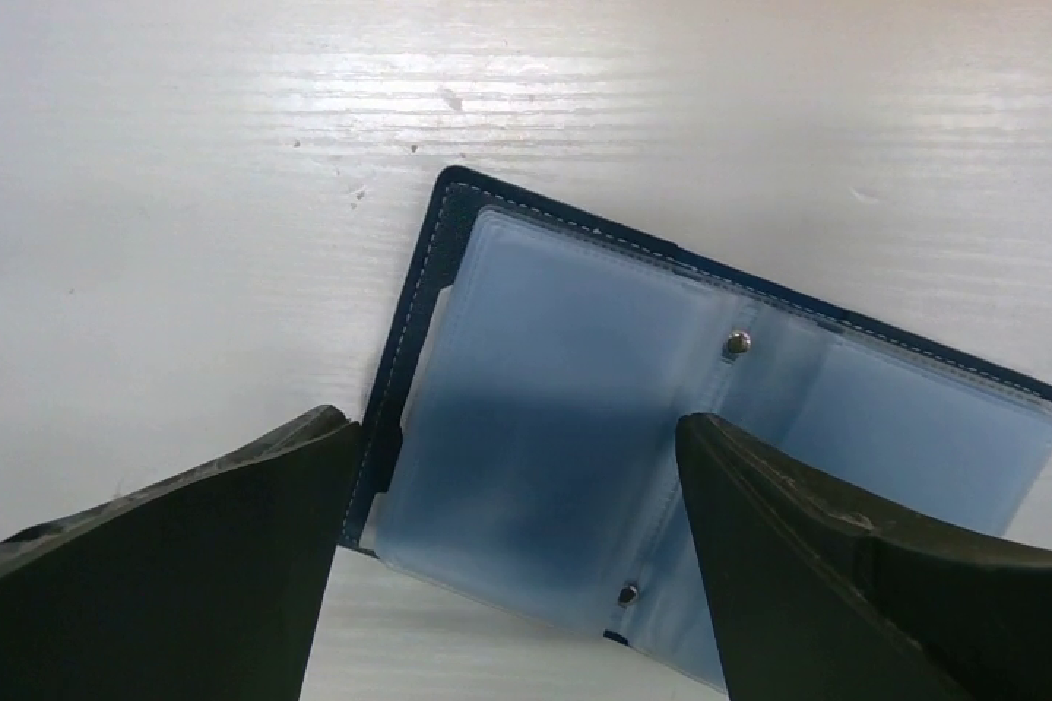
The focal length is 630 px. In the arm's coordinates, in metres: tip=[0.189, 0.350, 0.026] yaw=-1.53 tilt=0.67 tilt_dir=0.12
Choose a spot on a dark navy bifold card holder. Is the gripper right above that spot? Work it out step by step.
Dark navy bifold card holder: pixel (574, 335)
Going straight down, the gripper lands at: (516, 418)
Gap right in the picture ~ 0.014 m
Gap up in the picture ~ 0.020 m
Picture right, in the arm's axes = (cos(yaw), sin(yaw)) = (cos(-1.53), sin(-1.53)) = (0.041, -0.999)
Picture up, in the arm's axes = (-sin(yaw), cos(yaw)) = (0.999, 0.041)
Move = gap right * picture right + gap up * picture up = 0.014 * (0.041, -0.999) + 0.020 * (0.999, 0.041) = (0.021, -0.013) m
Goal = tip + move = (0.189, 0.350) + (0.021, -0.013) = (0.210, 0.337) m
Length of the move = sqrt(0.021**2 + (-0.013)**2) = 0.025 m
Lined up (within 0.02 m)? 0.025 >= 0.02, so no
